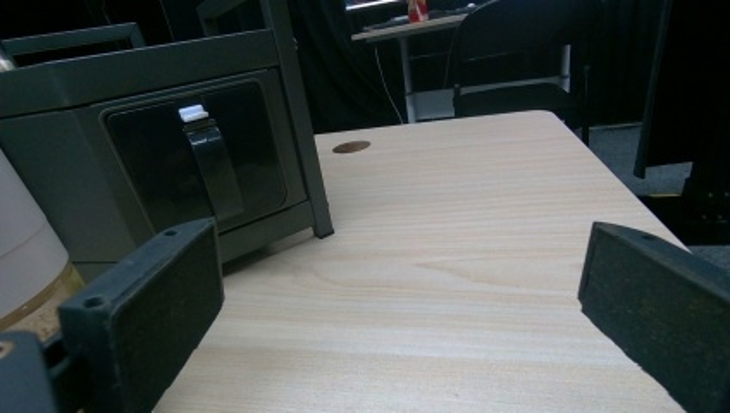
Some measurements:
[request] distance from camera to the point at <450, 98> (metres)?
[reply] 2.068 metres
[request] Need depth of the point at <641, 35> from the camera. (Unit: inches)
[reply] 77.8 inches
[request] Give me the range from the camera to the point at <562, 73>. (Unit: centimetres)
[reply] 183.0 centimetres
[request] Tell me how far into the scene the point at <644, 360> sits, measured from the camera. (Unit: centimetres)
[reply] 7.5 centimetres
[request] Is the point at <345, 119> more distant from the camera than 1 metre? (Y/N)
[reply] Y
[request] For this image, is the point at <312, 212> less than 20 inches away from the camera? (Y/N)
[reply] Y
